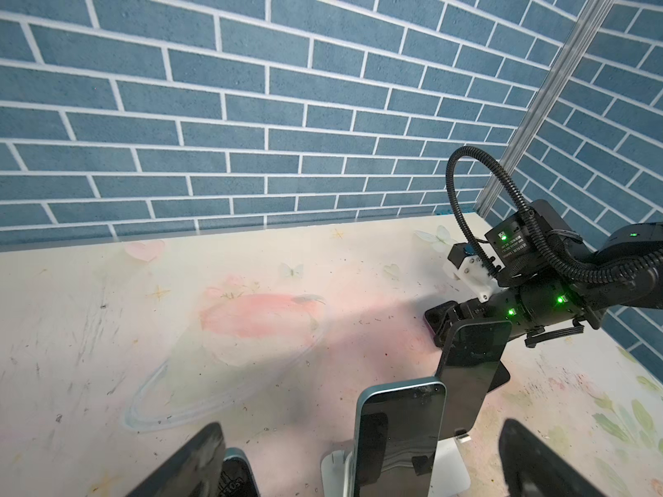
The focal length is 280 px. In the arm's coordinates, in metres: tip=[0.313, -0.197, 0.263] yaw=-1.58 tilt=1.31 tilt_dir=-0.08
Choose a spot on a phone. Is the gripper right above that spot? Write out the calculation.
Phone: pixel (399, 409)
Spot straight below the gripper: below the picture
Offset right in the picture ~ 0.057 m
Offset up in the picture ~ 0.053 m
Picture right, in the arm's axes = (cos(yaw), sin(yaw)) = (cos(-1.58), sin(-1.58)) = (-0.009, -1.000)
Picture up, in the arm's axes = (-sin(yaw), cos(yaw)) = (1.000, -0.009)
Move = offset right * picture right + offset up * picture up = 0.057 * (-0.009, -1.000) + 0.053 * (1.000, -0.009) = (0.052, -0.057) m
Goal = tip + move = (0.313, -0.197) + (0.052, -0.057) = (0.365, -0.254) m
Distance to move = sqrt(0.052**2 + (-0.057)**2) = 0.077 m
Lined up (within 0.02 m)? 0.077 >= 0.02, so no
